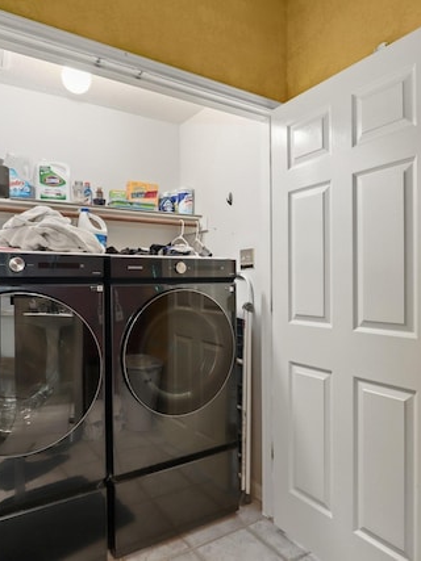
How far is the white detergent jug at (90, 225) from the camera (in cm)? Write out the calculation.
Edge pixels: (81, 208), (106, 248)
Actual span ≈ 26.7 cm
Span in the image = √((106 - 81)² + (248 - 208)²) = 47 px
Focal length ≈ 380 px
Distance = focal length × actual span / span in the image = 380 × 26.7 / 47 = 215.9 cm
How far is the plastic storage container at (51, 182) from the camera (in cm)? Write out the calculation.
Edge pixels: (53, 161), (53, 201)
Actual span ≈ 22.9 cm
Span in the image = 201 - 161 = 40 px
Distance = focal length × actual span / span in the image = 380 × 22.9 / 40 = 217.6 cm
